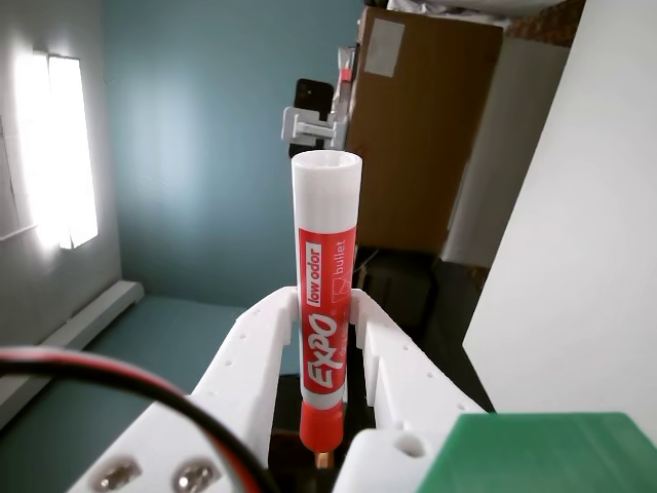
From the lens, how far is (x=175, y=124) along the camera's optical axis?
319.6 cm

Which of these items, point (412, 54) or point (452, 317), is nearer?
point (412, 54)

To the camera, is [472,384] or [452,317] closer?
[472,384]

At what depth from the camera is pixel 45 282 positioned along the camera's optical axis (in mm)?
2564

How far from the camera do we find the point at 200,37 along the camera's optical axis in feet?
9.761

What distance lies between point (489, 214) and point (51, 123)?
300.4cm

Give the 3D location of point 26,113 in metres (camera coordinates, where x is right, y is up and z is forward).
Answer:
(-1.949, 0.892, 2.277)

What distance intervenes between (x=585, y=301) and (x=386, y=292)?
275.0 cm

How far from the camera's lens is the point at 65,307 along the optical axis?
9.143 ft

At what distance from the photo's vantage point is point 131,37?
117.81 inches

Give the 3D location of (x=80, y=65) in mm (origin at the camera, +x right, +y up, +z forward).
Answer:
(-1944, 1467, 2791)

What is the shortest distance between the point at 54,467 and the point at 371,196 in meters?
2.309

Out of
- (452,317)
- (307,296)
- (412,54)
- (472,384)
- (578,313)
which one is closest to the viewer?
(307,296)

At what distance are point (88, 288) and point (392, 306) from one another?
2.624 m

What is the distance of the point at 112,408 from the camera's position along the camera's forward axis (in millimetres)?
2291

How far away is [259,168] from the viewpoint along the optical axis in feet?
10.826

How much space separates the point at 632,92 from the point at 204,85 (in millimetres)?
3352

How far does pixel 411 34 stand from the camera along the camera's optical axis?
0.624m

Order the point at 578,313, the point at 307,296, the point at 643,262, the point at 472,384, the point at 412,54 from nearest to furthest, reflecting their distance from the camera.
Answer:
1. the point at 307,296
2. the point at 643,262
3. the point at 578,313
4. the point at 412,54
5. the point at 472,384

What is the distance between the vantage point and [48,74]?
243.8cm

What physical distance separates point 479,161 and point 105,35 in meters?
3.564

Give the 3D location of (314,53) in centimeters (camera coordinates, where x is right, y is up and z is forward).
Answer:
(-10.2, 164.5, 298.0)

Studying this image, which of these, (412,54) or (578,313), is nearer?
(578,313)
